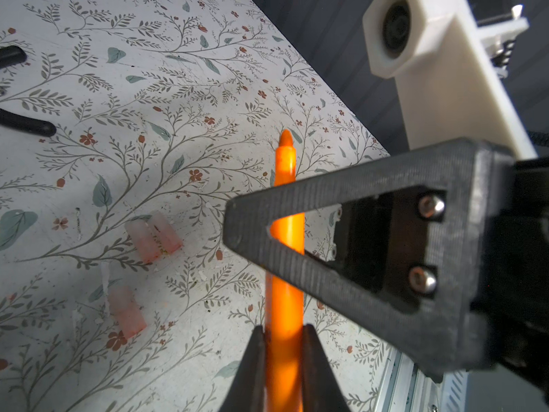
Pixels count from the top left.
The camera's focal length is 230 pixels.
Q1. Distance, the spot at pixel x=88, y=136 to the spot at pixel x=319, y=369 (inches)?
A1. 11.4

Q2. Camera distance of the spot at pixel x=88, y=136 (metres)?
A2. 0.242

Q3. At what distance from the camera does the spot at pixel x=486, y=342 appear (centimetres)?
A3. 6.9

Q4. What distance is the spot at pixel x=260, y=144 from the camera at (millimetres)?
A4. 348

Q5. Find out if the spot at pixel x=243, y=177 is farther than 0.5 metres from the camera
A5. nope

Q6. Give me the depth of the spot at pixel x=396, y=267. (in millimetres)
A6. 78

